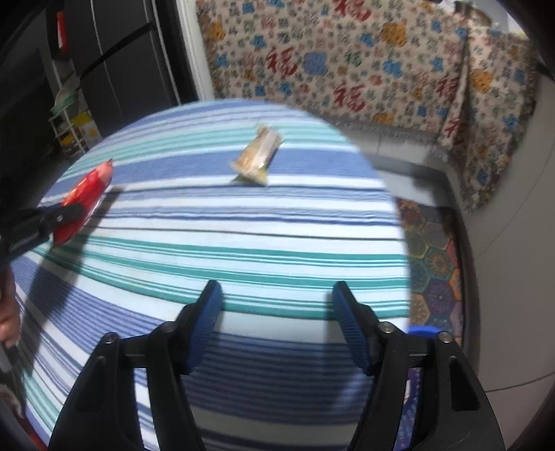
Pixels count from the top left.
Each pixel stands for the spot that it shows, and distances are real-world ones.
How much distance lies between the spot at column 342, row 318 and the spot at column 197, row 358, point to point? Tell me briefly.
About 74 millimetres apart.
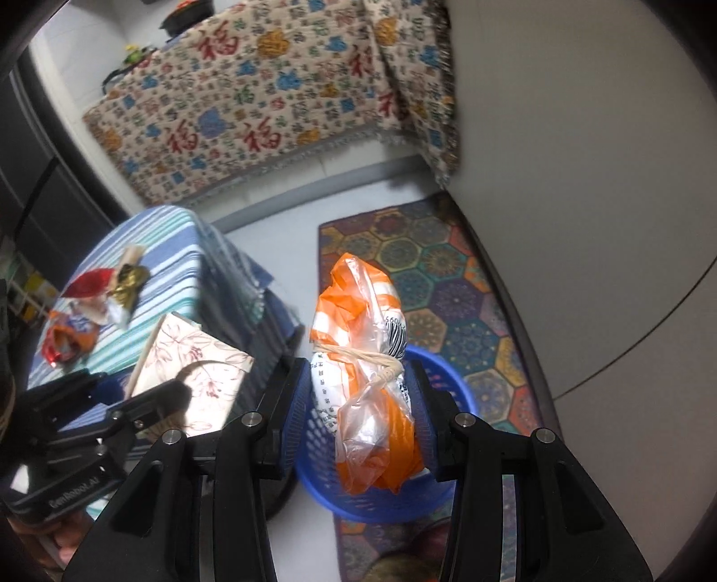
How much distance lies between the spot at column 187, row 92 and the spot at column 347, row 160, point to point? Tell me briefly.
About 597 millimetres apart.
